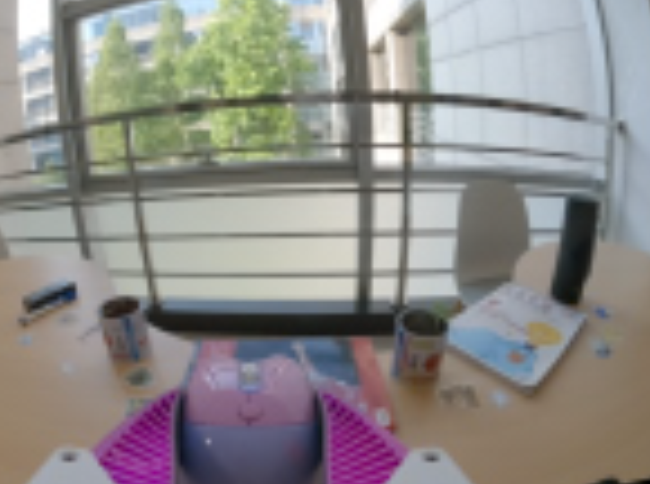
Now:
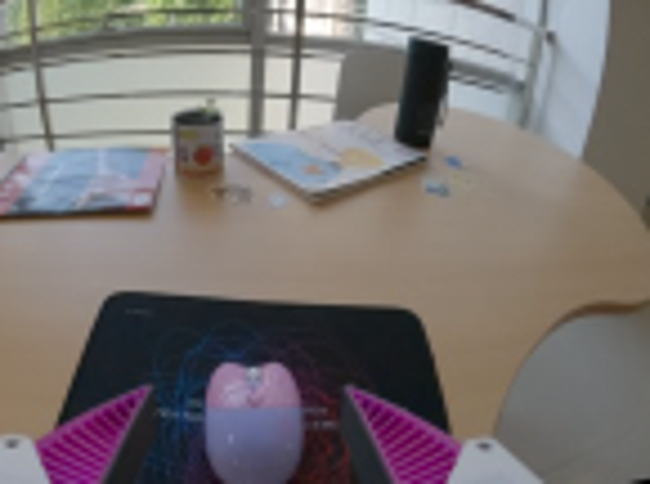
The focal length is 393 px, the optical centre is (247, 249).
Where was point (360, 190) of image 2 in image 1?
[555, 370]
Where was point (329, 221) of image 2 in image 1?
[545, 410]
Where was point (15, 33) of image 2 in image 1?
[107, 160]
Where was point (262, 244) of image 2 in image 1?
[507, 451]
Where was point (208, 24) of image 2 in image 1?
[313, 161]
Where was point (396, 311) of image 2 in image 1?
[607, 481]
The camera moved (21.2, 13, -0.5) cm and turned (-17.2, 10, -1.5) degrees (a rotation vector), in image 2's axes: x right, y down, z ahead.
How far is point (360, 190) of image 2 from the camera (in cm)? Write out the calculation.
Match in image 1: (555, 370)
Lens distortion: too large to triangulate
Depth by eye ~ 53.9 cm
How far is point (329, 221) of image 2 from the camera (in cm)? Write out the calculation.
Match in image 1: (545, 410)
Lens distortion: too large to triangulate
Depth by eye ~ 47.1 cm
